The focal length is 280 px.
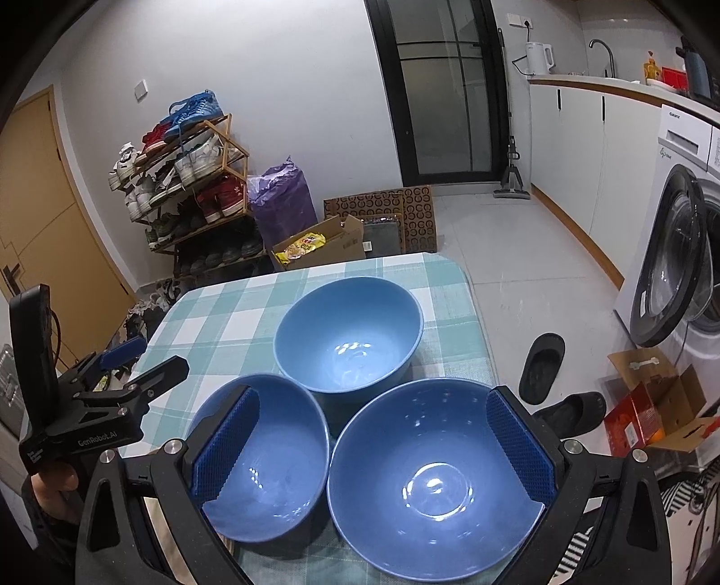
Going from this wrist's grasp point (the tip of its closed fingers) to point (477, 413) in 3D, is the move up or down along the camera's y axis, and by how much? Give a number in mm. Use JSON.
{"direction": "down", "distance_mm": 54}

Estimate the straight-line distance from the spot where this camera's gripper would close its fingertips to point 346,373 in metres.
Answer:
0.230

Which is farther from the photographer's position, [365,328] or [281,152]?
[281,152]

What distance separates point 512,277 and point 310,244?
2.744ft

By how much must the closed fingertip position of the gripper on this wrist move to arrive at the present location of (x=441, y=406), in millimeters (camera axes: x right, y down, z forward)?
(61, 50, 107)

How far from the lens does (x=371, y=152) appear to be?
41.27 inches

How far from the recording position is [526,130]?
1332mm

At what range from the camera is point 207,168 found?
2.710 ft

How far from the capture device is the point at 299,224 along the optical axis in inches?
42.02

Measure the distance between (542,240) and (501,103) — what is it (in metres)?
0.958

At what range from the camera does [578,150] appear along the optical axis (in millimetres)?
917

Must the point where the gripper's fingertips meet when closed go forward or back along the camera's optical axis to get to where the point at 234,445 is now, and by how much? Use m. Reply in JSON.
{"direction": "back", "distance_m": 0.046}

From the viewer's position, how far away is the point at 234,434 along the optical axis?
84 mm

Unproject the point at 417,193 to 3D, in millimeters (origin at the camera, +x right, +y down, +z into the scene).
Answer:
(196, -519, 1133)

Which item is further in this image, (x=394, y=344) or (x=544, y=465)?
(x=394, y=344)

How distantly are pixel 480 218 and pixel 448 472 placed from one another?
5.035 ft

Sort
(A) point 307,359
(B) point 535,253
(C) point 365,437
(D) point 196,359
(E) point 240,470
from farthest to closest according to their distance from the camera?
(B) point 535,253
(D) point 196,359
(A) point 307,359
(E) point 240,470
(C) point 365,437

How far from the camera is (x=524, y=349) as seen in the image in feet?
2.697

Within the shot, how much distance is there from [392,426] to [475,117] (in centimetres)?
188.9

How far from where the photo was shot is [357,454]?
0.211 meters

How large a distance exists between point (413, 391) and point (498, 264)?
1105mm

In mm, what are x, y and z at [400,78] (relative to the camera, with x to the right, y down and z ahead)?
(164, -1419, 1233)

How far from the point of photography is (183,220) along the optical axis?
1.025m

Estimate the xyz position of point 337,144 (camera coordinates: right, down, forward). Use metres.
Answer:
(-0.152, -0.714, 1.023)

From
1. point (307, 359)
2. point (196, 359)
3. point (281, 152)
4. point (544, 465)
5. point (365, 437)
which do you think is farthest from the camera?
point (281, 152)

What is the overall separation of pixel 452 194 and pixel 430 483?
189.8cm

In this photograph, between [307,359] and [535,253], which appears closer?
[307,359]
